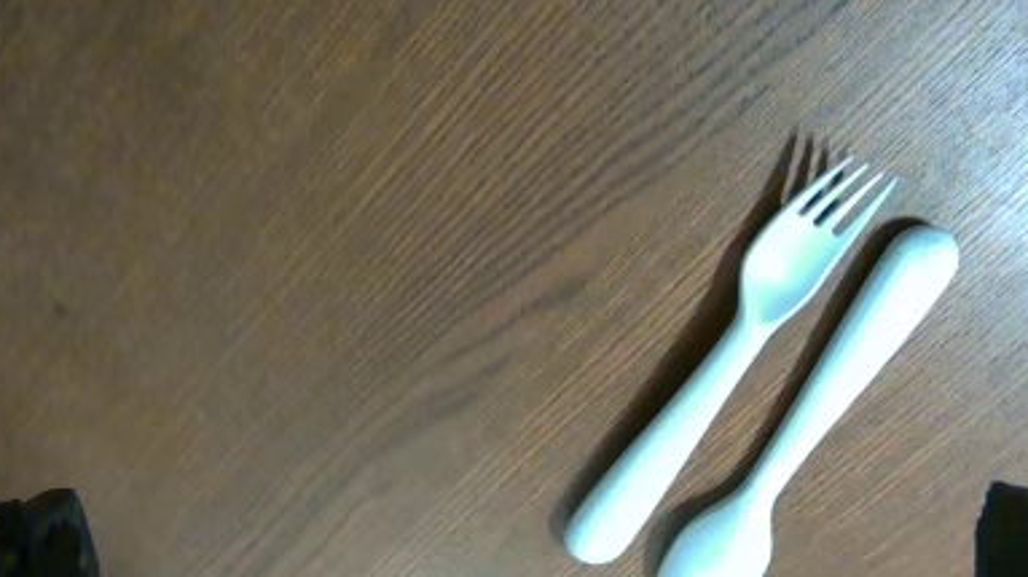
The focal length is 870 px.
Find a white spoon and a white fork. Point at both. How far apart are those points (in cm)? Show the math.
White spoon: at (720, 548), depth ≈ 29.1 cm
White fork: at (798, 248), depth ≈ 25.4 cm
Gap across the image ≈ 10.3 cm
Depth gap = 29.1 − 25.4 = 3.7 cm
Total distance = √(gap across the image² + depth gap²) = √(10.3² + 3.7²) = 10.9 cm
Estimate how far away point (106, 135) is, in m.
0.248
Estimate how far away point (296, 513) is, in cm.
29.5
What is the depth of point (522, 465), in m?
0.288
